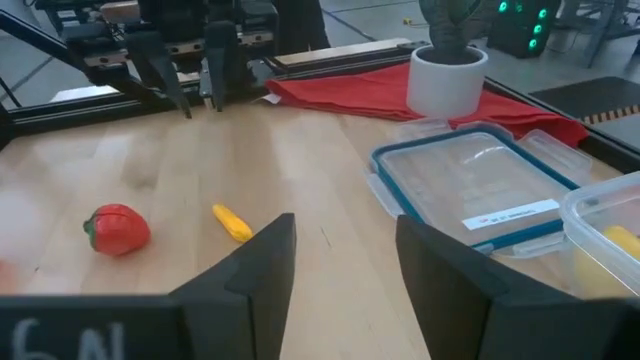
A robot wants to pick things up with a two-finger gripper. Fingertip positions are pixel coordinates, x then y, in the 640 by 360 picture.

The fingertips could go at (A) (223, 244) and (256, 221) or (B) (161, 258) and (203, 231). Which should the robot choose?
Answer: A

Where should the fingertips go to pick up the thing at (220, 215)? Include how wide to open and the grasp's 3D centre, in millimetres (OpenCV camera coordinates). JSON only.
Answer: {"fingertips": [[207, 231], [244, 208]], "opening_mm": 42, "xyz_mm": [-90, 39, 316]}

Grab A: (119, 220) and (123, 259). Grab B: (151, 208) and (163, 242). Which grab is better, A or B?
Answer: A

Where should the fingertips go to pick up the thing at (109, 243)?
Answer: [[85, 256], [153, 217]]

